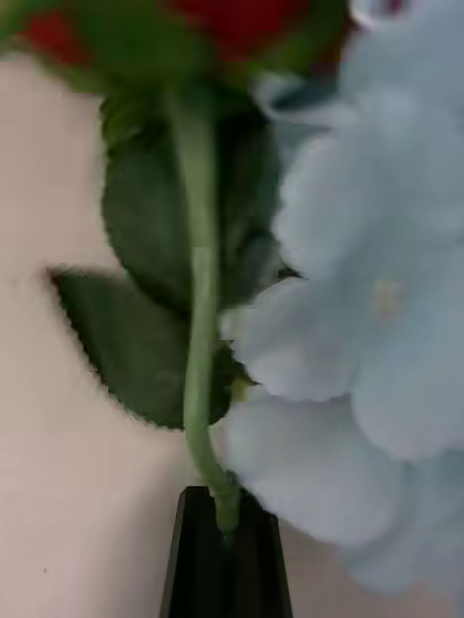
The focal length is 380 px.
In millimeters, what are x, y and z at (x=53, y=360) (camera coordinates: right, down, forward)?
(-47, 14, 101)

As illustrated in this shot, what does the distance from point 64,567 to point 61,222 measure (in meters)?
0.094

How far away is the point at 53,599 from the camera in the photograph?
0.103 m

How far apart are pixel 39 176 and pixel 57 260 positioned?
0.073 feet

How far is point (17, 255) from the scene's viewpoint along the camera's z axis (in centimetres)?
9.8

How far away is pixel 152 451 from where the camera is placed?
104 mm

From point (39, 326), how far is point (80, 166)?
0.044 meters

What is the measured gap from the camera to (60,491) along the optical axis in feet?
0.332

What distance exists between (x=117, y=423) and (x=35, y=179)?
0.224 feet

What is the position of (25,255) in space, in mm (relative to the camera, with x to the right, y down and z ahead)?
(-53, -14, 98)

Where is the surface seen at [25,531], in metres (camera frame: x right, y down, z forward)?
(-0.055, 0.060, 0.101)

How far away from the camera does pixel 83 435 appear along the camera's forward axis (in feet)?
0.334

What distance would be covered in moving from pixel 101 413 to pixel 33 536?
0.038 metres

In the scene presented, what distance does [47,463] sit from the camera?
101mm

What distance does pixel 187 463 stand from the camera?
105 millimetres

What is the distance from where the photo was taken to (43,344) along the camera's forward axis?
0.329 ft

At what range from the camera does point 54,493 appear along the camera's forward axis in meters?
0.101
